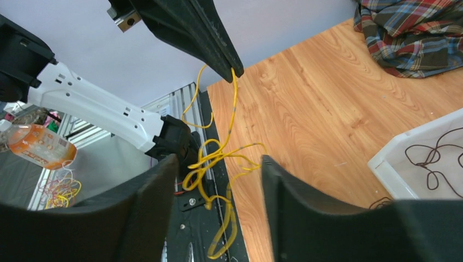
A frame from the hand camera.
the white plastic bin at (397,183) z-depth	33.8 centimeters.
the white plastic bin lateral side vs the fingertips	Right.
